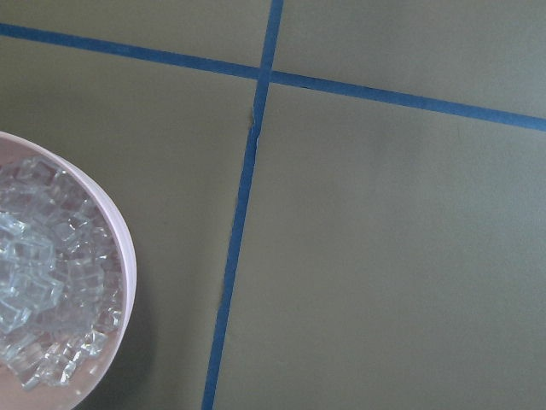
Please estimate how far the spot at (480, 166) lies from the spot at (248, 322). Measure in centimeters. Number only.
24.4
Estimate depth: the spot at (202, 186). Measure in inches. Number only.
13.4
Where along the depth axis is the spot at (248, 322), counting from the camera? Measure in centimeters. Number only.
34.9
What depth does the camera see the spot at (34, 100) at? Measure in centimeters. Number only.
33.6
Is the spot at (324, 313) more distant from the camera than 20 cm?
yes
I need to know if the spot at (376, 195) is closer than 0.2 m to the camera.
no
